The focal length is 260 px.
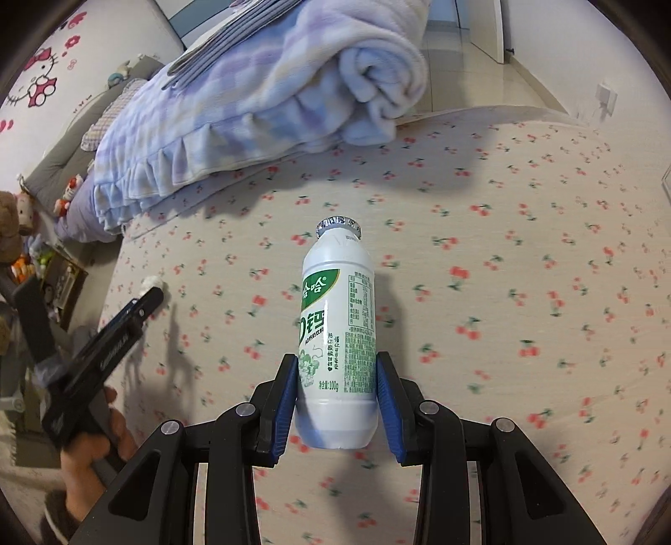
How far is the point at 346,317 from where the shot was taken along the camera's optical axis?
4.28 inches

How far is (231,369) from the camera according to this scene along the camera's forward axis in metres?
0.181

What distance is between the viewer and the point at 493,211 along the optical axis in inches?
6.67

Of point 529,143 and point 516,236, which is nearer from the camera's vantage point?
point 516,236

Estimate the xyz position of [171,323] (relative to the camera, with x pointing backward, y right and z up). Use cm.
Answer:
(-22.0, -16.6, -2.8)

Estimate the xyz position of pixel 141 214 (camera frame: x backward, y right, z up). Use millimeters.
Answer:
(-321, -322, 133)

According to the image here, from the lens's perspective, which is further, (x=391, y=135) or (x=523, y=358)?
(x=391, y=135)

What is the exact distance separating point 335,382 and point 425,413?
0.038 meters

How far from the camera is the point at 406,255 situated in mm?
177

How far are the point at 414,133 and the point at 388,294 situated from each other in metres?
0.186

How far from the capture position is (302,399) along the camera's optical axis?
9.9 cm

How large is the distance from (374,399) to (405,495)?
80 millimetres

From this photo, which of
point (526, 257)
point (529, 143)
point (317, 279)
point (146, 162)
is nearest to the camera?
point (317, 279)

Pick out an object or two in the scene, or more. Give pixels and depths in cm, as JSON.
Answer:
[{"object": "white bottle", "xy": [338, 336], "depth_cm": 10.5}]

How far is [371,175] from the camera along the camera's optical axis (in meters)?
0.217

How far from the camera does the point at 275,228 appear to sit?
0.738 ft

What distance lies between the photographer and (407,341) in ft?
0.505

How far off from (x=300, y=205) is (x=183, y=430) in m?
0.207
